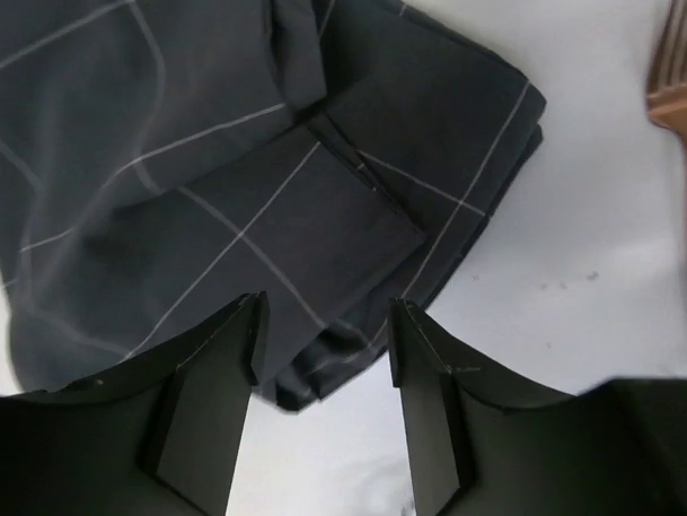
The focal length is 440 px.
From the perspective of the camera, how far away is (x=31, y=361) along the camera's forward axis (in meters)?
0.26

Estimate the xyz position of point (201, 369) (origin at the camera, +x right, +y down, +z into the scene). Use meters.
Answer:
(-0.031, 0.025, 0.097)

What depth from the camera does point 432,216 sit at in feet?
0.73

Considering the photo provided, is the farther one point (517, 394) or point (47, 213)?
point (47, 213)

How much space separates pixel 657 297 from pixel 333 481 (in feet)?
0.76

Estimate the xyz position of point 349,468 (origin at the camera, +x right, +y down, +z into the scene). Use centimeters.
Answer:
(0.4, 14.2, 29.8)

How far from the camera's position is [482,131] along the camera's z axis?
0.22 meters

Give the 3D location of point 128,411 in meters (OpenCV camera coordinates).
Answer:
(-0.032, 0.023, 0.066)

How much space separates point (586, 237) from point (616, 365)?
85 mm

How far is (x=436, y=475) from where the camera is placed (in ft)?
0.30

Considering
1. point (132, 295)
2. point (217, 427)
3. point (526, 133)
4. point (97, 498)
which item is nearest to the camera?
point (97, 498)

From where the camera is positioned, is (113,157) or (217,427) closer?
(217,427)

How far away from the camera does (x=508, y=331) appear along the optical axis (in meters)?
0.26

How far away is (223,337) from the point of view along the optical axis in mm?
115

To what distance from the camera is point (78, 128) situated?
23.2 centimetres

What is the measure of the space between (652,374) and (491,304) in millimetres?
109

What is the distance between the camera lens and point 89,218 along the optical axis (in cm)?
19.5

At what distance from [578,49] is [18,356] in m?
0.35

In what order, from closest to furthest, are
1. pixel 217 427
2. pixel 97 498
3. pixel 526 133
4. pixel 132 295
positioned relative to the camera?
1. pixel 97 498
2. pixel 217 427
3. pixel 526 133
4. pixel 132 295

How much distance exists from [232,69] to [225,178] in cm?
7.1

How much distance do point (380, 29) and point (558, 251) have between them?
0.487ft

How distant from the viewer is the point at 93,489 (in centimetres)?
6.1
